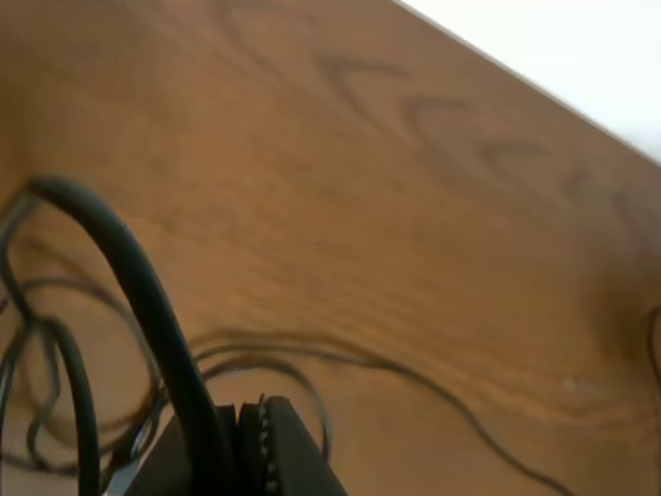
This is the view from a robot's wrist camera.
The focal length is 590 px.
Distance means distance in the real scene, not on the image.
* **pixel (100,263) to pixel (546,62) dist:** 50 centimeters
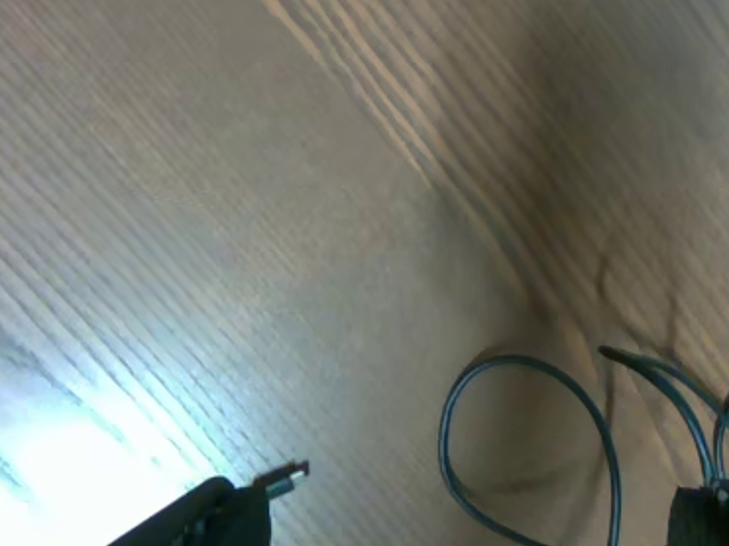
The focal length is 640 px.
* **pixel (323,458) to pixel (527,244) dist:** 15 centimeters
